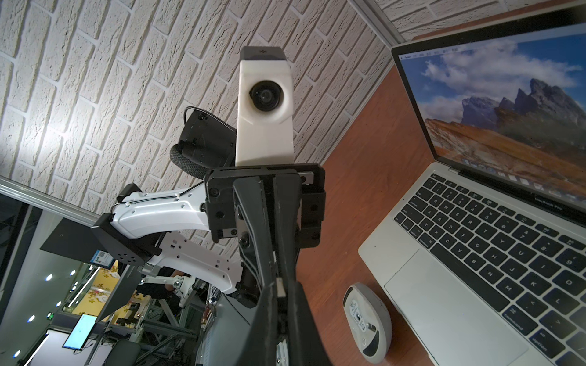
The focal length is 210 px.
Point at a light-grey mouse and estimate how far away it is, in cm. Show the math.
Position in the image: (365, 309)
Edges: (350, 329), (389, 315)
Span in the image = √((389 - 350)² + (329 - 315)²) = 41 px
True span ≈ 6.5 cm
Depth = focal length × true span / span in the image = 210 × 6.5 / 41 = 33.3 cm
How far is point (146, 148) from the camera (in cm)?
64.8
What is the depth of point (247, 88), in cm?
14.6
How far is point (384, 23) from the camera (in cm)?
58.1
